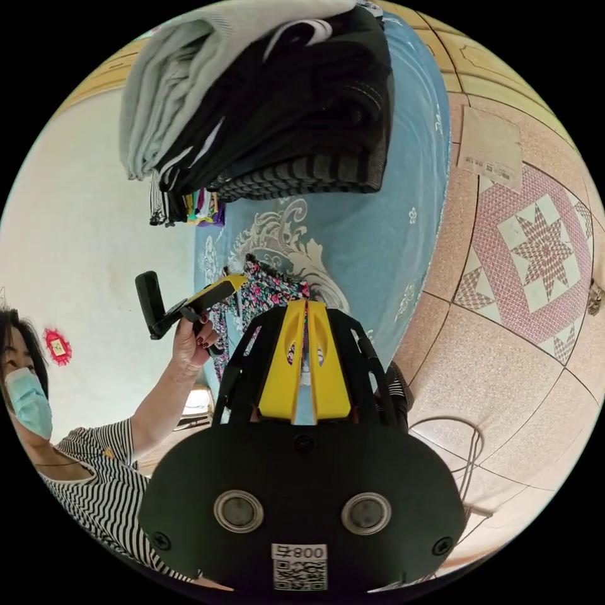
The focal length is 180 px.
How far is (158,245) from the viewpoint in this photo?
2.194 feet

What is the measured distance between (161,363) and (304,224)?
3.975 feet

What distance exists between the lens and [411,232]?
0.200 metres

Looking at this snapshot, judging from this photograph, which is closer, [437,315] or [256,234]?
[256,234]

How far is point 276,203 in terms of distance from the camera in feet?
0.897

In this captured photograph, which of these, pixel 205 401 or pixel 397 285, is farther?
pixel 205 401

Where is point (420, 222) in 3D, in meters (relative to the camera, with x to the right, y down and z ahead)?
(0.168, -0.127, 0.210)

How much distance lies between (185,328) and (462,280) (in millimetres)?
777

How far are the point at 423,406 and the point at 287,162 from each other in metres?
0.927

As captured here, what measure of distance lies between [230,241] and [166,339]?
0.849 metres

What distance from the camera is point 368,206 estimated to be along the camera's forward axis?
6.83 inches

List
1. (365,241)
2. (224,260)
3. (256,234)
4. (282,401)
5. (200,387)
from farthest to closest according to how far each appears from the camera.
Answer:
1. (200,387)
2. (224,260)
3. (256,234)
4. (365,241)
5. (282,401)

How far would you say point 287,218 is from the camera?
10.03 inches

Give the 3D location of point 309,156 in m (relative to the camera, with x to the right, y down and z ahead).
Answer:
(0.004, -0.146, 0.134)

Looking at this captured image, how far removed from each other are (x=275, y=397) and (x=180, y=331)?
25.7 cm

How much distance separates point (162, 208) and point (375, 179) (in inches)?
20.25

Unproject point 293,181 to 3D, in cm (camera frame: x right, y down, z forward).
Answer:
(-1.3, -14.9, 17.7)

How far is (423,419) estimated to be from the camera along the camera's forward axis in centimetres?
61.6

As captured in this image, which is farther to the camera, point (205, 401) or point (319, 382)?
point (205, 401)

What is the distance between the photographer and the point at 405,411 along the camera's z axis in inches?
22.15

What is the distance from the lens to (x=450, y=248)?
47.7 centimetres

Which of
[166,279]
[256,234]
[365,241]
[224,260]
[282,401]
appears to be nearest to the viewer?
[282,401]

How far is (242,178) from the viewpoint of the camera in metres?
0.202
